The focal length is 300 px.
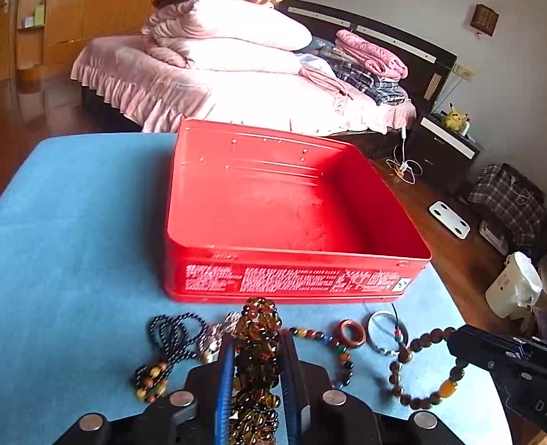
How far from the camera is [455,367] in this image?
160mm

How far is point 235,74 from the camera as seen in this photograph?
1085 mm

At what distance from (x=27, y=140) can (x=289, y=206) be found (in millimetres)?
1893

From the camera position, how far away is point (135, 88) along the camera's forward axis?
3.687 ft

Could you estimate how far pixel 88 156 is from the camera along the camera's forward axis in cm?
35.8

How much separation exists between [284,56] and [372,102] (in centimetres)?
62.2

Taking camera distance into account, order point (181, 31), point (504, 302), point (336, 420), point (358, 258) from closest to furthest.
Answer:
point (336, 420)
point (358, 258)
point (181, 31)
point (504, 302)

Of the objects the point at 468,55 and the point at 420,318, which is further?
the point at 468,55

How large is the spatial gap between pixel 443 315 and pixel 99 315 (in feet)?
1.197

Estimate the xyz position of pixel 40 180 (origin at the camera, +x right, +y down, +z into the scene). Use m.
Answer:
(-0.297, -0.066, 0.299)

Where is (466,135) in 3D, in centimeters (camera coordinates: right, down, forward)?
(146.0, -71.2, 187.7)

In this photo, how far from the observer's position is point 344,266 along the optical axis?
0.783 ft

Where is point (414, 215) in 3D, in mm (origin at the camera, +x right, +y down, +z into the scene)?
(812, -58, 1599)

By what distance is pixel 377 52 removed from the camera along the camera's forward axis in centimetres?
151.2

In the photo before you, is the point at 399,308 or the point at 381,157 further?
the point at 381,157

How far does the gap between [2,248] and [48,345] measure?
0.134m

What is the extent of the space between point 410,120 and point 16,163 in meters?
2.599

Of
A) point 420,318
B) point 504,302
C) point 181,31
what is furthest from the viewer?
point 504,302

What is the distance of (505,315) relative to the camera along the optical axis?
3.736 ft

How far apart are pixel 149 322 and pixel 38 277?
4.66 inches

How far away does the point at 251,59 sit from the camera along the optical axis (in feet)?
3.724

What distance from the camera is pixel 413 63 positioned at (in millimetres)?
2069
